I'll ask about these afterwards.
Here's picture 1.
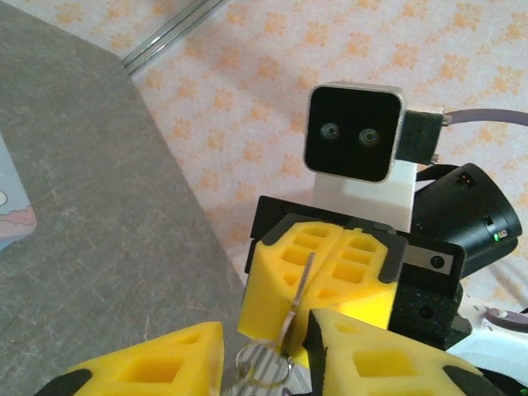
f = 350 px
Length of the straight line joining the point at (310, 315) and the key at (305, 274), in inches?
0.7 inches
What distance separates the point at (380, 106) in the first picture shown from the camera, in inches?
5.9 inches
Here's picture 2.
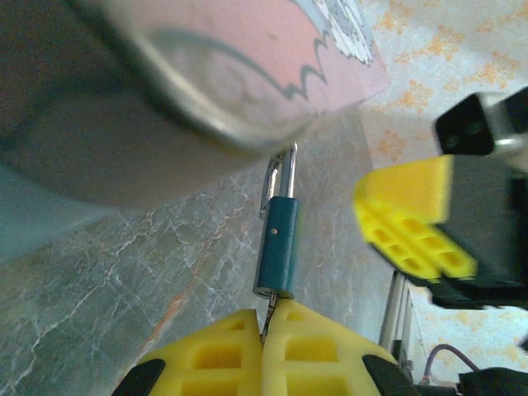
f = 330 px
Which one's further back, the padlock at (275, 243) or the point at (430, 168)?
the point at (430, 168)
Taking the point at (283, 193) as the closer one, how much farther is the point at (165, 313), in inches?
1.4 inches
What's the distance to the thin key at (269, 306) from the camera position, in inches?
3.5 inches
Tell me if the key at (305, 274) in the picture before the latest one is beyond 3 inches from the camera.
yes
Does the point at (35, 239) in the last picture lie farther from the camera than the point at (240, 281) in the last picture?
no
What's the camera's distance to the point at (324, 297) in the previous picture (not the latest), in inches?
4.1 inches
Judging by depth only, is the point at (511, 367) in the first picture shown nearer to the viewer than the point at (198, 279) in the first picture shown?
yes
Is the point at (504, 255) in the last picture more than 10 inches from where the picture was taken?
no
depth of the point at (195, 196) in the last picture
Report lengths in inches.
6.0 inches
